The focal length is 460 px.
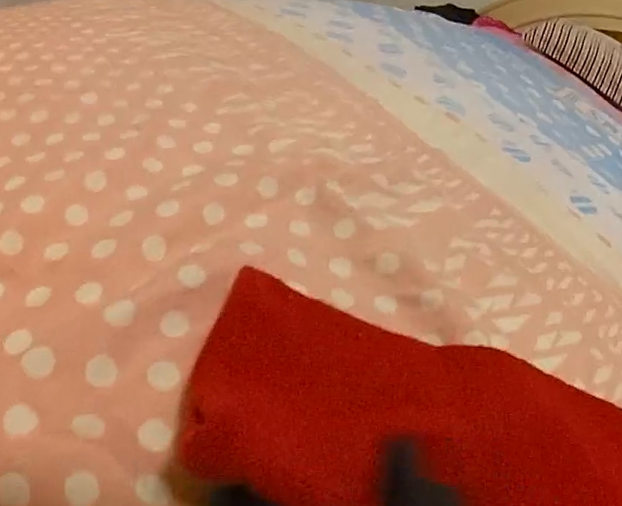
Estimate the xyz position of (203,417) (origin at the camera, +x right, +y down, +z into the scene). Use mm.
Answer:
(-28, 41, 109)

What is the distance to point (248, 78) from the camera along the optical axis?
0.925ft

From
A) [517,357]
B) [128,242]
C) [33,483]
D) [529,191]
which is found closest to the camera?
[33,483]

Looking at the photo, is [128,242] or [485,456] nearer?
[485,456]

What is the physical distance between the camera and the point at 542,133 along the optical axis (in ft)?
1.45

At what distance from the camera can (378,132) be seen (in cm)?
28.4

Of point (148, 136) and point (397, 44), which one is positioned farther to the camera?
point (397, 44)

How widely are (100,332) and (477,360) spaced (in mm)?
129

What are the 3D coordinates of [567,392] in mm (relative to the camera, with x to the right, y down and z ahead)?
(105, 54, 159)

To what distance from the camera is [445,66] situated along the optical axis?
0.49 meters

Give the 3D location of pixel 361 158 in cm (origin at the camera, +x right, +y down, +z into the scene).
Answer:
(2.7, -5.2, 24.7)

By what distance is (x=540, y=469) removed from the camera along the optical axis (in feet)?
0.41

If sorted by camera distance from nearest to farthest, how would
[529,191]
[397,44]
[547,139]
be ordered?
[529,191] < [547,139] < [397,44]

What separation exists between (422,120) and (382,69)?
0.10 meters

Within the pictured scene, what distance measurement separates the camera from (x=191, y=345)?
133 mm

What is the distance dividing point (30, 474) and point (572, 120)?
764 millimetres

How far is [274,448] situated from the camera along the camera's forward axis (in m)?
0.10

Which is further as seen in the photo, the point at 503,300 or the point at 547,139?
the point at 547,139

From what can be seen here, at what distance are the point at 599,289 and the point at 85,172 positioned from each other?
0.960 feet

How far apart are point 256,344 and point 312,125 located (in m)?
0.16

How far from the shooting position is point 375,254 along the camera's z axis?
0.19 metres

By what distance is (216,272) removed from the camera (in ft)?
0.52

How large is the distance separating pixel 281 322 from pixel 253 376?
0.83 inches
